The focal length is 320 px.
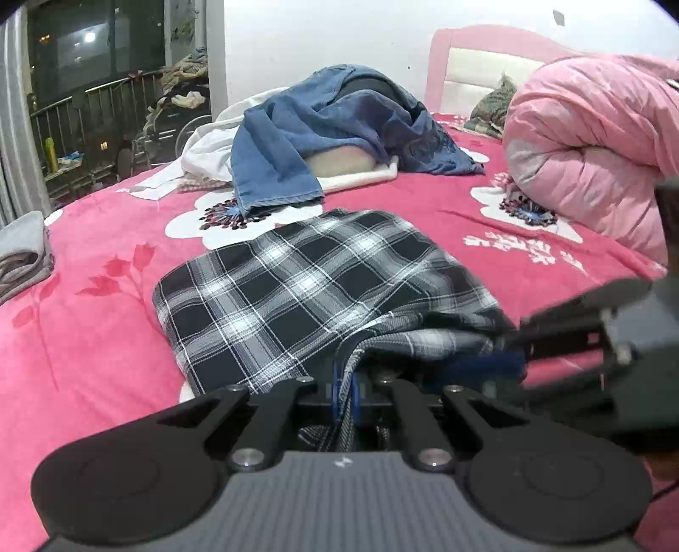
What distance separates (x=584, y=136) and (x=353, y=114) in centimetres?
41.7

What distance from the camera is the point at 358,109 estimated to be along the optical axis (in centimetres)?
50.1

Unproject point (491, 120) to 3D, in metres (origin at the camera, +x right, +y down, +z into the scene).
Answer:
(0.592, -0.680, 1.029)

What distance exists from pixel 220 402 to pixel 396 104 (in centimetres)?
62.9

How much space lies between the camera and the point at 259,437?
6.8 cm

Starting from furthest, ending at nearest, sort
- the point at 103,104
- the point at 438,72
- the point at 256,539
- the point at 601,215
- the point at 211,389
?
the point at 103,104 > the point at 438,72 > the point at 601,215 > the point at 211,389 > the point at 256,539

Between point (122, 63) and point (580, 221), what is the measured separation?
342.9 centimetres

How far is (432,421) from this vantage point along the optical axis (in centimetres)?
7.6

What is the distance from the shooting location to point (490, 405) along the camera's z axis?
8.1 cm

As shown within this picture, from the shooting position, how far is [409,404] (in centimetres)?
8.6

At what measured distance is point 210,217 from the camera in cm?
43.9

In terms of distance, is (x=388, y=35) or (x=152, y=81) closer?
(x=388, y=35)

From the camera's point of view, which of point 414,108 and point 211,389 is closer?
point 211,389

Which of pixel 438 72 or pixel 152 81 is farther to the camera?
pixel 152 81

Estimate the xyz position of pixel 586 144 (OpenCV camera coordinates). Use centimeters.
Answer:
(42.7, -25.8, 38.6)

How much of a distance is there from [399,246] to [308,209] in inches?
8.09

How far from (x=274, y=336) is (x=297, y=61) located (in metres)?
1.723

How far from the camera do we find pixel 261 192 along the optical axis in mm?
457

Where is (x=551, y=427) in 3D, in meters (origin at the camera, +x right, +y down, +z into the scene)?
(0.053, 0.034, 0.062)

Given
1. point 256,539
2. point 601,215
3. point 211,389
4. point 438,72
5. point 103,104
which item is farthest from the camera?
point 103,104

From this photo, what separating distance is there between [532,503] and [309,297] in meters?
0.216

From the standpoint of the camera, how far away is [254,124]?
0.493 m

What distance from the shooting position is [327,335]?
0.215 metres
